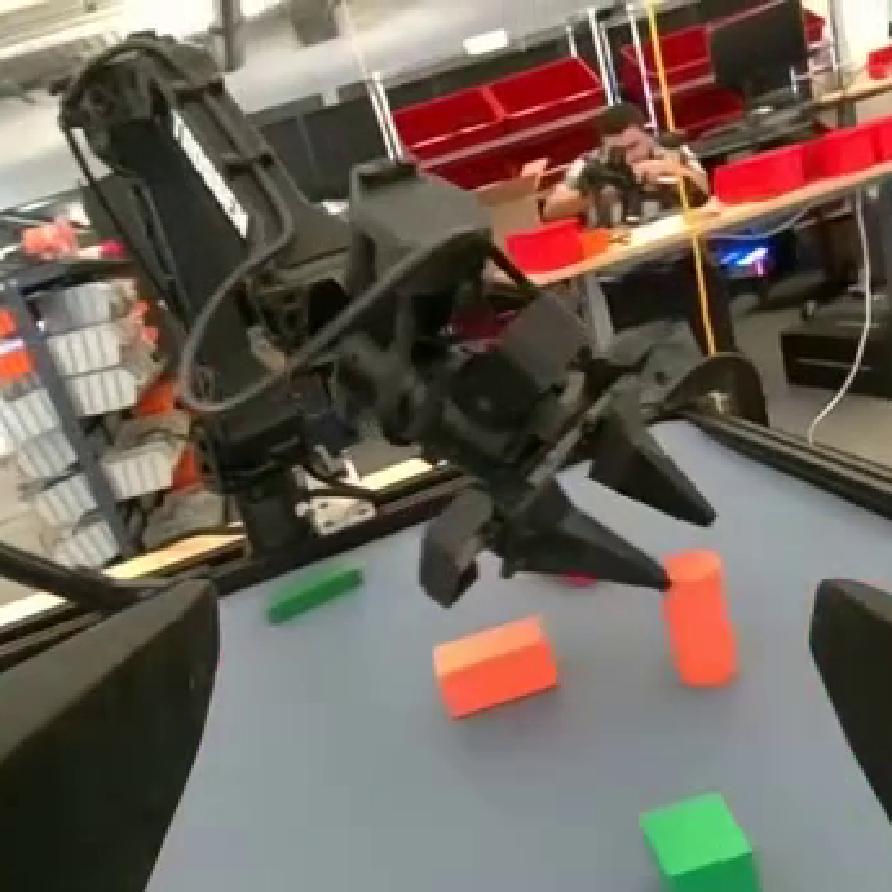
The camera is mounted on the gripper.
To tow the green block at column 699, row 844 toward the nearer side edge of the picture, do you pull it left?
1: yes
2: no
Answer: 2
From the camera's view, is the claim 'the red rectangular block at column 497, row 668 is not left of the green block at column 699, row 844' mistaken?
1: no
2: yes
Answer: 2
If the two objects were slid sideways until they lined up along the camera's line of sight, which would block the other from view, the green block at column 699, row 844 or the red rectangular block at column 497, row 668?
1: the red rectangular block
2: the green block
Answer: 2
